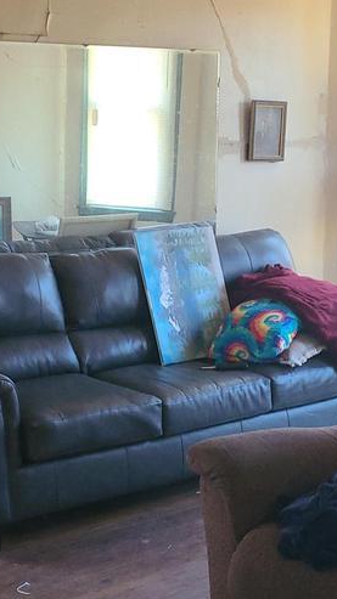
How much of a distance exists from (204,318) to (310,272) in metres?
1.32

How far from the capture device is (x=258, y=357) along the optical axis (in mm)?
3772

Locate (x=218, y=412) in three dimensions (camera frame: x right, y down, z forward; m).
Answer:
(0.19, 0.42, 3.54)

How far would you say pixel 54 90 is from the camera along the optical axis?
4075mm

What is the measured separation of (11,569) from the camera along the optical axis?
9.71 feet

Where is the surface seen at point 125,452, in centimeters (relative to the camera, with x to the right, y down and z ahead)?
(-15, 54, 333)

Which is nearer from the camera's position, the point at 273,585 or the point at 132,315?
the point at 273,585

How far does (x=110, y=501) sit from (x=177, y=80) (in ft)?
6.53

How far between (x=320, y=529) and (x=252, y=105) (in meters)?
3.10

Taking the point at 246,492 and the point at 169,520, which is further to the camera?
the point at 169,520

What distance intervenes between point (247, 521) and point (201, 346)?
1.77 m

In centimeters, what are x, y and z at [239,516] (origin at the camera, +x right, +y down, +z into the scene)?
(17, 51, 221)

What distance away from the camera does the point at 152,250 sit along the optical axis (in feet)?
13.1

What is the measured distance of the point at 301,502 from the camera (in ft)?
7.15

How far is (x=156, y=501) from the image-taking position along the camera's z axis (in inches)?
141

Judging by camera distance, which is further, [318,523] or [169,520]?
[169,520]

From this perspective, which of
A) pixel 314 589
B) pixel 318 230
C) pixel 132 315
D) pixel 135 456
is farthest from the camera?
pixel 318 230

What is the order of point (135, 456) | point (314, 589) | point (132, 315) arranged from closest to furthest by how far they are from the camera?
point (314, 589) < point (135, 456) < point (132, 315)

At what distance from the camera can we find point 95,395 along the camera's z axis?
10.9 feet

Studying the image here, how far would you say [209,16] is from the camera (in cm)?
460

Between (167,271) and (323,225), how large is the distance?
1.45 m

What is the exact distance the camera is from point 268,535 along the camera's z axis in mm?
2140

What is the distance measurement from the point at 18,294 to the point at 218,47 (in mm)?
1701
